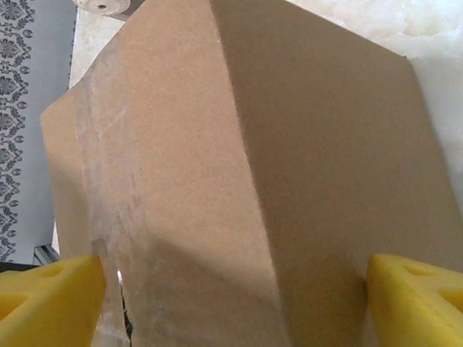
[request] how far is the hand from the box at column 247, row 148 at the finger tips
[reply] 0.04 m
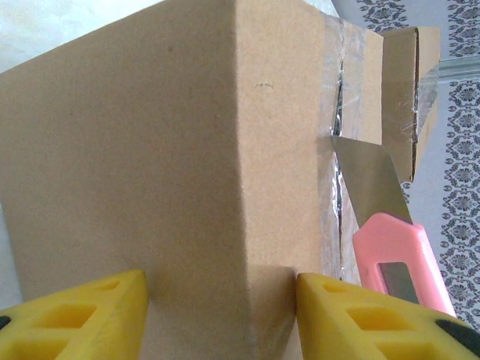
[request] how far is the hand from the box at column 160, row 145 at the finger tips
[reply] 0.05 m
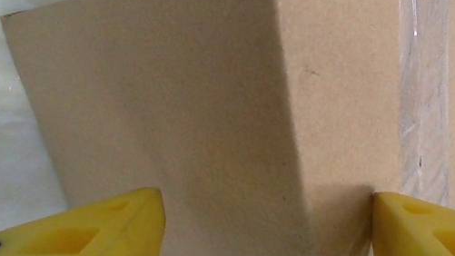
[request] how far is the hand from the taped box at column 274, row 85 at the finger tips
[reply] 0.04 m
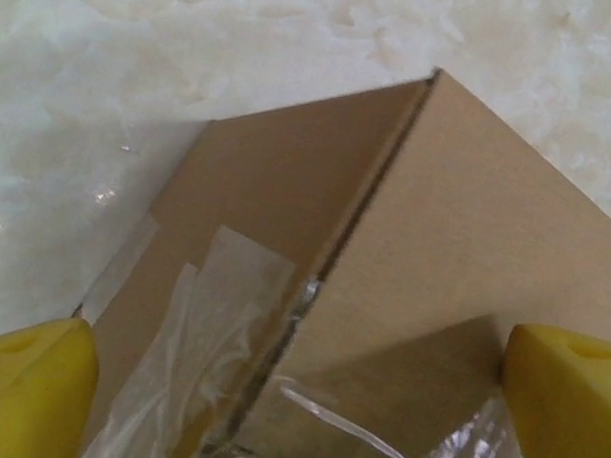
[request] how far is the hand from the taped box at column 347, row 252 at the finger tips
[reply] 0.02 m
